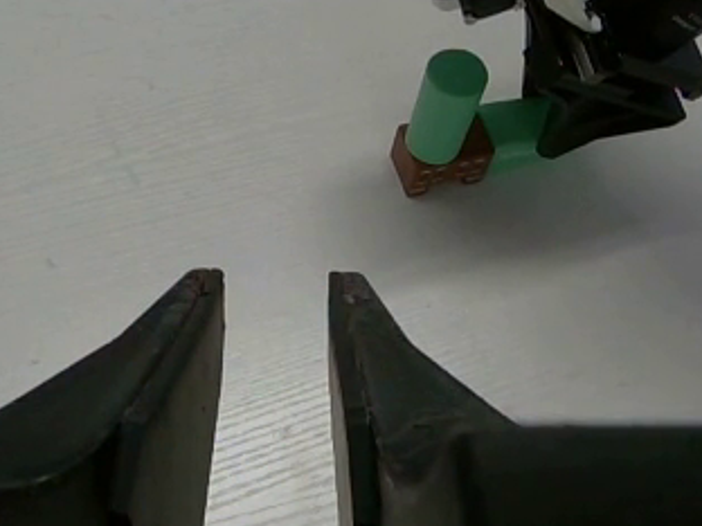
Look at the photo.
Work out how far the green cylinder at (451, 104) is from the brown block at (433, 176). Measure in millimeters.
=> 60 mm.
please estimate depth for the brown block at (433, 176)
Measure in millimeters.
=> 465 mm.
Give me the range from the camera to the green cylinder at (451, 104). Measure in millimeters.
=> 412 mm.
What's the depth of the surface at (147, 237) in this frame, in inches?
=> 17.8 in.
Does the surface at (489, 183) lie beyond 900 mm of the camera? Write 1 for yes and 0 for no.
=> 0
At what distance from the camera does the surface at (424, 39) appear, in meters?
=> 0.532 m.
